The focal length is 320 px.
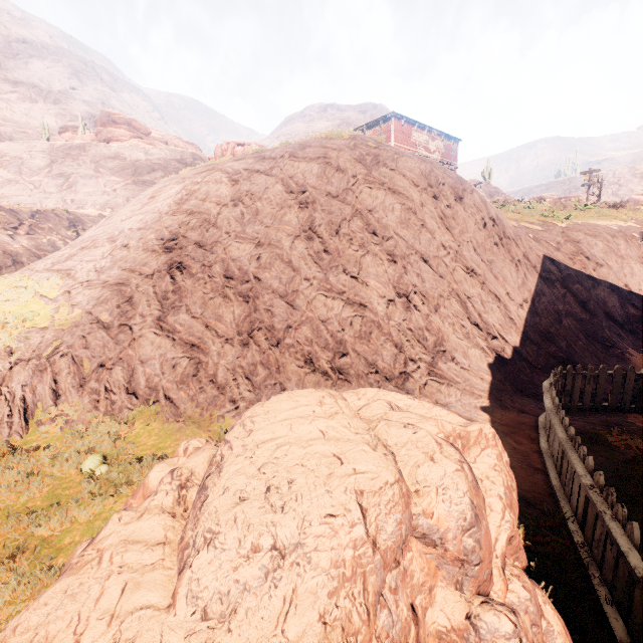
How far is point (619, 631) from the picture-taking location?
2748 mm

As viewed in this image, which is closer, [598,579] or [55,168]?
[598,579]

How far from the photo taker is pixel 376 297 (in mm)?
8688

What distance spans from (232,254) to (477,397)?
7.57m

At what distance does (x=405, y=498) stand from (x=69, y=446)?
6605 millimetres

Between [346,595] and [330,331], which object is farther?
[330,331]

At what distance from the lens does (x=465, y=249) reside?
9.89 metres

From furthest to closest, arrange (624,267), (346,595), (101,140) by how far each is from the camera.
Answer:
(101,140) → (624,267) → (346,595)

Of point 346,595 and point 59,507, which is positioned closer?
point 346,595

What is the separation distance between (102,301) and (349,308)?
644 centimetres

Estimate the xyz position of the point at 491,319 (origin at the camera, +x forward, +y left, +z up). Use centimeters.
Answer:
(897, -475, 4)

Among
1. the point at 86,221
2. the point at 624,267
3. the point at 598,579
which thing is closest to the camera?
the point at 598,579

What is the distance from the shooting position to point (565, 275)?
11.1 m

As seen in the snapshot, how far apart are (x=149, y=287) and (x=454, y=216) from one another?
9395 millimetres

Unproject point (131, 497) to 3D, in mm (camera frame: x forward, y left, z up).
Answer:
(2512, 1487, -1378)

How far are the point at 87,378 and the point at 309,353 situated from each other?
4.87 meters

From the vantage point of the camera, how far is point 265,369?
736 centimetres

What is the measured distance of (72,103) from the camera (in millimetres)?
66500

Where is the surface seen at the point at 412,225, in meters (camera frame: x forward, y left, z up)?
(9.94, -2.81, 2.97)

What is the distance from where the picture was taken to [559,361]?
874 centimetres

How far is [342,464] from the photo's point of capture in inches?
80.3

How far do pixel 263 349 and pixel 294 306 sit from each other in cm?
146

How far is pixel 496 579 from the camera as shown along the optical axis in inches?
85.0
